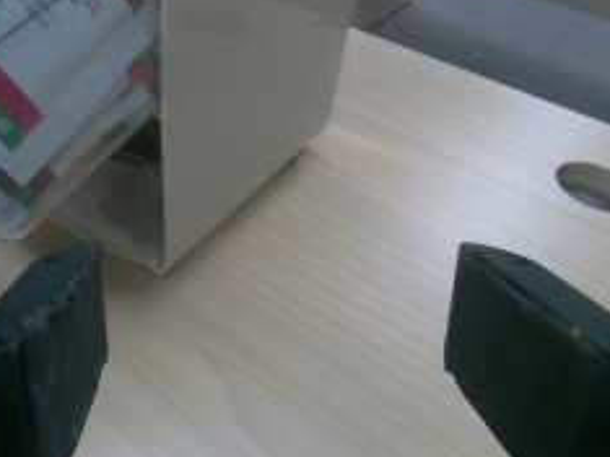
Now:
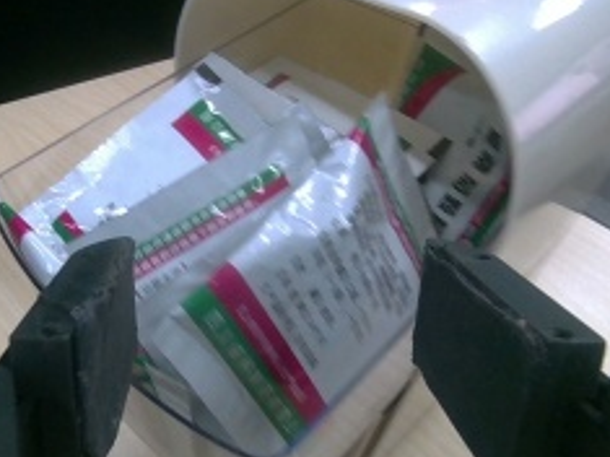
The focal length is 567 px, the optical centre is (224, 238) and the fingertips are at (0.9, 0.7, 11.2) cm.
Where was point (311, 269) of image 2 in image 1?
out of view
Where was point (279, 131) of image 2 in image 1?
out of view
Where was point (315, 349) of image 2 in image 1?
out of view
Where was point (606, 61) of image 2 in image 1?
out of view
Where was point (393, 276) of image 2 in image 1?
out of view
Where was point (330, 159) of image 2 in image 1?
out of view
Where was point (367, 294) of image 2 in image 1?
out of view
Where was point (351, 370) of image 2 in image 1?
[46, 62]
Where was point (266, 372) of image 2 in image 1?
out of view
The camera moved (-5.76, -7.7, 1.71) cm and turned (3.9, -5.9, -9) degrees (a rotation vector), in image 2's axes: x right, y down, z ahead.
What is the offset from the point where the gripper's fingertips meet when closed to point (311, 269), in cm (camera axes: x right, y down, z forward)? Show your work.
Match in image 1: out of view, so can't triangulate
Estimated depth ~ 12.6 cm
Right of the camera = (x - centre x) * depth / focal length = (311 - 224) * 12.6 / 567 = 1.9 cm
Down from the camera = (y - centre y) * depth / focal length = (269 - 238) * 12.6 / 567 = 0.7 cm
Offset = (right, down, depth) - fingertips = (1.9, 0.7, 12.6) - (0.9, 0.7, 11.2) = (1.0, 0.0, 1.4) cm
Between the fingers? maybe
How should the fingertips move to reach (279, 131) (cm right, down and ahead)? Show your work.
Match in image 1: out of view, so can't triangulate
Estimated depth ~ 15.0 cm
Right of the camera = (x - centre x) * depth / focal length = (279 - 224) * 15.0 / 567 = 1.5 cm
Down from the camera = (y - centre y) * depth / focal length = (131 - 238) * 15.0 / 567 = -2.8 cm
Offset = (right, down, depth) - fingertips = (1.5, -2.8, 15.0) - (0.9, 0.7, 11.2) = (0.6, -3.5, 3.8) cm
Between the fingers? no
